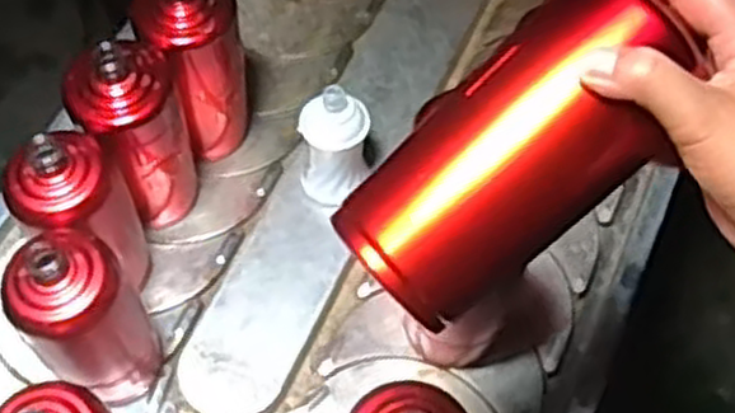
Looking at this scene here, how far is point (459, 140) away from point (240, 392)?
39.9 centimetres

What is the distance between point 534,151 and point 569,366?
409 mm

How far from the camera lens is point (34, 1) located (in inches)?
80.89

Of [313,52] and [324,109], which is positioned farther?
[313,52]

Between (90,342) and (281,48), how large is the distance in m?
0.383

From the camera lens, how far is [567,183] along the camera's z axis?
43.8 cm

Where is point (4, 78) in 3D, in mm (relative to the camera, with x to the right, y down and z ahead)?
(-686, -242, 1833)

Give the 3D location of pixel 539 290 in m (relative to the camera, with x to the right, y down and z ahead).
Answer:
(0.144, 0.070, 0.812)

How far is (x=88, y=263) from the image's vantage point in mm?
659

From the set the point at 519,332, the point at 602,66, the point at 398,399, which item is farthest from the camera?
the point at 519,332

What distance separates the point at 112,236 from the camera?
2.510 ft

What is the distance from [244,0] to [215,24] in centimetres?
22.9

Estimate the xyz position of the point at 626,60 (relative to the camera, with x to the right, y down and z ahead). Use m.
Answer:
(0.105, -0.059, 0.399)

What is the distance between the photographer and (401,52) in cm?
95.3

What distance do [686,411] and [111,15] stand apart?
102.9 cm

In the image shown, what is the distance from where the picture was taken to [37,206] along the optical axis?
0.693 meters

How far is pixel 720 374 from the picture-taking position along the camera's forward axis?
140.0 centimetres

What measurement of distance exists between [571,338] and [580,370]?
0.035m

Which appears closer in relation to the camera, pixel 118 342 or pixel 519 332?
pixel 118 342

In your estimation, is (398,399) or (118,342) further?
(118,342)

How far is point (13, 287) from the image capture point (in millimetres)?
647

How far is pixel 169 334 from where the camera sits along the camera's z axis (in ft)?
2.687

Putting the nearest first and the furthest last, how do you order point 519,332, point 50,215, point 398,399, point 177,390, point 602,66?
point 602,66, point 398,399, point 50,215, point 177,390, point 519,332
